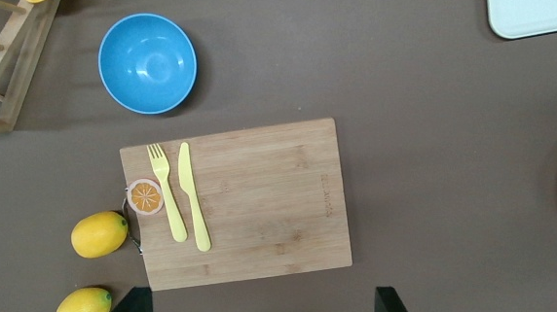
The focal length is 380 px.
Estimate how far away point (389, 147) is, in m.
0.580
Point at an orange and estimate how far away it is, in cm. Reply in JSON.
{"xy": [145, 199], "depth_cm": 57.9}
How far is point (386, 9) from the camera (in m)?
0.548
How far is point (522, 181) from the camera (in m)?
0.586
